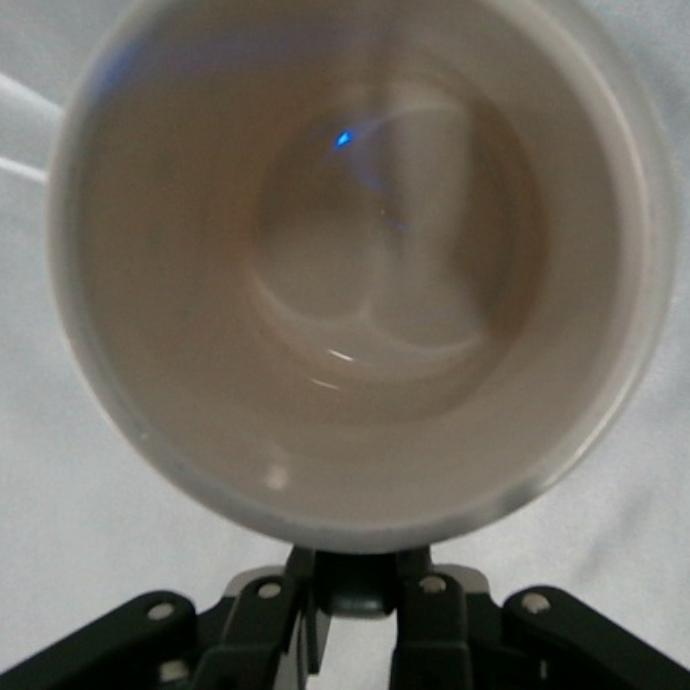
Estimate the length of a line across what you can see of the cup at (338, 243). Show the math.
Actual size: about 16.8 cm
Opposite edges: (49, 243), (673, 243)
Size in pixels = 673 - 49 = 624 px
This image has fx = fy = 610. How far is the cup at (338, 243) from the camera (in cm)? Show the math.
Depth = focal length * actual size / size in pixels = 610 * 16.8 / 624 = 16.4 cm
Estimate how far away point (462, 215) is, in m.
0.17
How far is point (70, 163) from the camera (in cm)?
10.9
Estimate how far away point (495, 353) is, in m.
0.18
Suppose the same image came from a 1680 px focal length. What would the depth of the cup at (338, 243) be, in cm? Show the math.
Depth = focal length * actual size / size in pixels = 1680 * 16.8 / 624 = 45.2 cm
